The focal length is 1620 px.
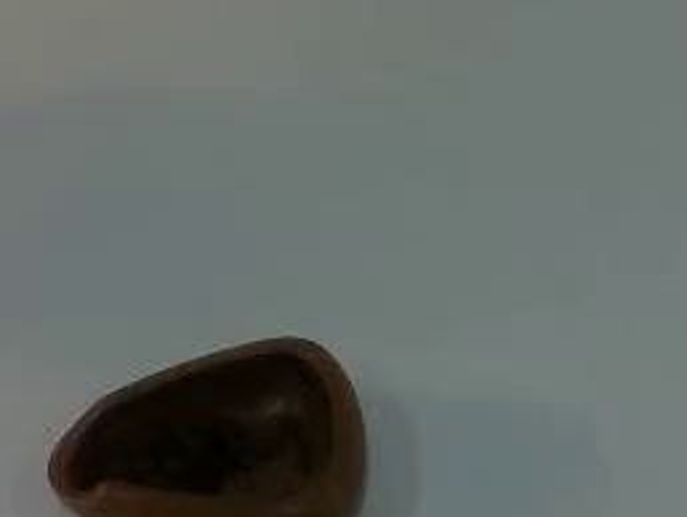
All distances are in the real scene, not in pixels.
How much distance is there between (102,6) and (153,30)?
2.8 centimetres

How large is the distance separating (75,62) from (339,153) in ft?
0.41

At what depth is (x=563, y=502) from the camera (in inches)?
19.26

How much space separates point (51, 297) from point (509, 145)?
0.587 feet

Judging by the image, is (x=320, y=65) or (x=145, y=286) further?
(x=320, y=65)

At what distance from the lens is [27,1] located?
71.1cm

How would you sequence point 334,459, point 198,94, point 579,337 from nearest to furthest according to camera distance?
point 334,459
point 579,337
point 198,94

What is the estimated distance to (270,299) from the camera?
566mm

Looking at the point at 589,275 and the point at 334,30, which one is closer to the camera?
the point at 589,275

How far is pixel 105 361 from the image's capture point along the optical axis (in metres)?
0.55

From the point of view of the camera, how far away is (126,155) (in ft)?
2.07

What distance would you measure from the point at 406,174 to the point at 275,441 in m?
0.14

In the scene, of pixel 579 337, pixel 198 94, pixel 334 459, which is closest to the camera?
pixel 334 459

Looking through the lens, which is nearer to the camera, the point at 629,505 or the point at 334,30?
the point at 629,505

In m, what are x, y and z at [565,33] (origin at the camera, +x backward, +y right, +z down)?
(-0.671, 0.091, -0.091)

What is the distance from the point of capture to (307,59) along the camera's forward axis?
0.67 metres

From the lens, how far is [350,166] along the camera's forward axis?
61.7 centimetres

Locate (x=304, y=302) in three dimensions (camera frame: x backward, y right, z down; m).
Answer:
(-0.564, -0.013, 0.015)

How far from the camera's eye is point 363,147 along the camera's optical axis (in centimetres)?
62.4

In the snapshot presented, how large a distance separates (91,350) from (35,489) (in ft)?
0.20

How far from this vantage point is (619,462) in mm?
499

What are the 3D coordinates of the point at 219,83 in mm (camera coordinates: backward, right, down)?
(-660, -48, -68)

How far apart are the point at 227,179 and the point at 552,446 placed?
0.18 metres
